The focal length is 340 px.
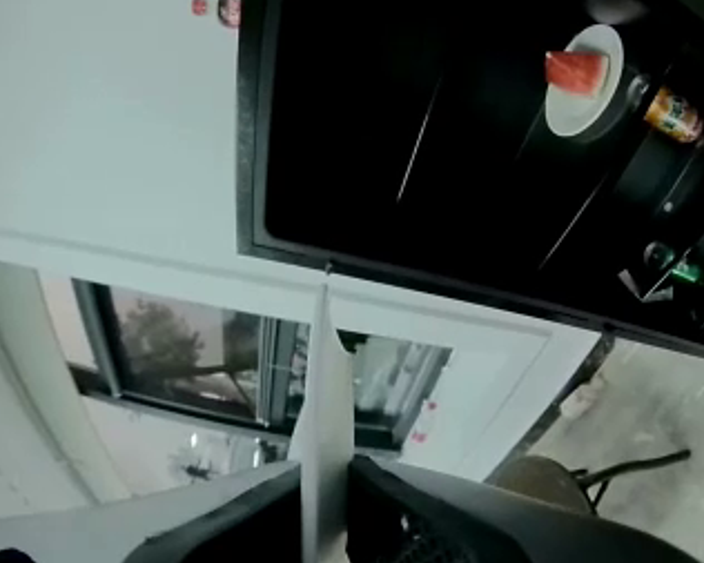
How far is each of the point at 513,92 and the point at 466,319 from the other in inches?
21.87

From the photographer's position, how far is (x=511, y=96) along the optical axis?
44.6 centimetres

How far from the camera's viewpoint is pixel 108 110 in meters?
0.600

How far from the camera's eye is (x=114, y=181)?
682mm

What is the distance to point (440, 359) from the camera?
126.4 cm

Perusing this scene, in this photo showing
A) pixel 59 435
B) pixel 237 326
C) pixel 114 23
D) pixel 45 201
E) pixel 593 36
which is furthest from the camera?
pixel 59 435

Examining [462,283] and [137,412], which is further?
[137,412]

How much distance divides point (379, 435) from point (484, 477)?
0.539 meters

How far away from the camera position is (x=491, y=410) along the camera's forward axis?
1.016 metres

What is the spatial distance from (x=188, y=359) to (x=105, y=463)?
125.4 centimetres

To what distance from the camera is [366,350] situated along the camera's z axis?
1389mm

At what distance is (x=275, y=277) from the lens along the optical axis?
80.2cm

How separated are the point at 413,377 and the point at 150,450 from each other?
1589 mm

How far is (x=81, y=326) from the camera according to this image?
122.7 cm

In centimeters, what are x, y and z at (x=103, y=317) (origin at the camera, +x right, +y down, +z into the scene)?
(-105.6, 14.3, 122.0)

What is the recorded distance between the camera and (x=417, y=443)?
4.313 feet

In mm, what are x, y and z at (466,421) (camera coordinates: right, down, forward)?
(393, 473, 1061)

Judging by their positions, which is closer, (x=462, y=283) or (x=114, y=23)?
(x=462, y=283)

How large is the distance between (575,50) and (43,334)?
1957 millimetres

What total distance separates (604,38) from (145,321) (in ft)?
5.155

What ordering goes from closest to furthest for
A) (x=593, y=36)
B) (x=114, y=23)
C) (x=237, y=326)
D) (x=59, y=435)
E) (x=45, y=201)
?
(x=593, y=36) < (x=114, y=23) < (x=45, y=201) < (x=237, y=326) < (x=59, y=435)

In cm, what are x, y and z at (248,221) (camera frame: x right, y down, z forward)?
(-10.9, -6.4, 34.4)

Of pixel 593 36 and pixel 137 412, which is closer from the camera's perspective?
pixel 593 36
